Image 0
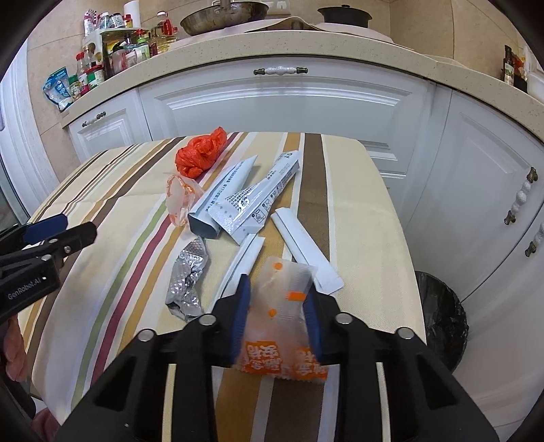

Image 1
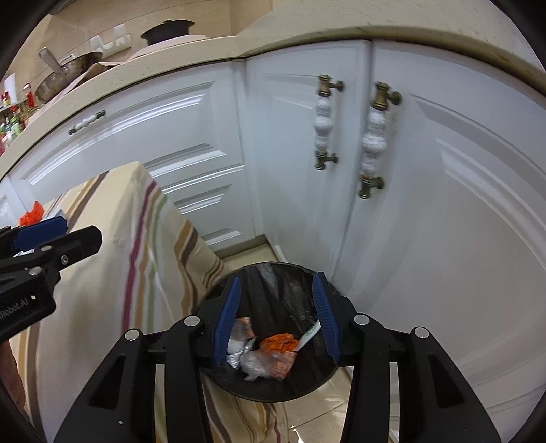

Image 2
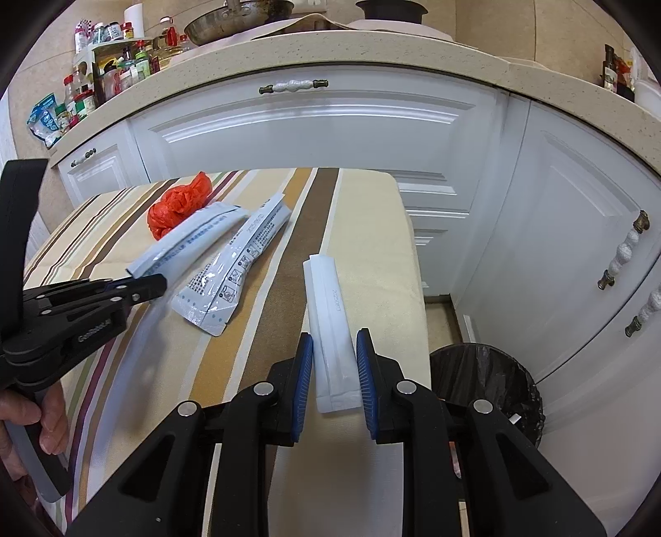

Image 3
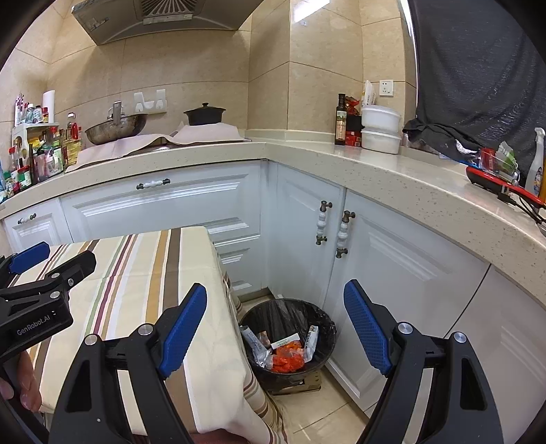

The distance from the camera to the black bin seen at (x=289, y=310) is 25 inches.
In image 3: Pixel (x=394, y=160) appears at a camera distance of 21 inches.
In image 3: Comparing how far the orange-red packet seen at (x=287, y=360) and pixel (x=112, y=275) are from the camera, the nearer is pixel (x=112, y=275).
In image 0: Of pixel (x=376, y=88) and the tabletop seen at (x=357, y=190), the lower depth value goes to the tabletop seen at (x=357, y=190).
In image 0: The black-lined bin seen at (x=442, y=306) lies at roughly 14 inches from the camera.
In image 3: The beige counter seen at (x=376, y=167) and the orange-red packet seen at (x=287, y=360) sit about 20 inches from each other.
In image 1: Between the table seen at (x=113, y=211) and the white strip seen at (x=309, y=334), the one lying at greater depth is the white strip.
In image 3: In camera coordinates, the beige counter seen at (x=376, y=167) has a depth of 13 inches.
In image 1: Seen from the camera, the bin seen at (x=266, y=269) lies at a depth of 16 inches.
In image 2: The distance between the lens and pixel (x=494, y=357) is 15 inches.
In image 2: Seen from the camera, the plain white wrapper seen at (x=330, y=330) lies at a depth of 5 inches.
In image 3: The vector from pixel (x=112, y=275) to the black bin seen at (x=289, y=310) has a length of 20 inches.
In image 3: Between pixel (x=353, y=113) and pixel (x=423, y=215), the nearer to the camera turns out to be pixel (x=423, y=215).
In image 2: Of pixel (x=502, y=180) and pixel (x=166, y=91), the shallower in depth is pixel (x=166, y=91).
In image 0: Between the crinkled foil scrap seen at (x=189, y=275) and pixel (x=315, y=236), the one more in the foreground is the crinkled foil scrap seen at (x=189, y=275).
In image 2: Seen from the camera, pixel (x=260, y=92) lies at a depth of 13 inches.
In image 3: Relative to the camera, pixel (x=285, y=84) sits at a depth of 30 inches.
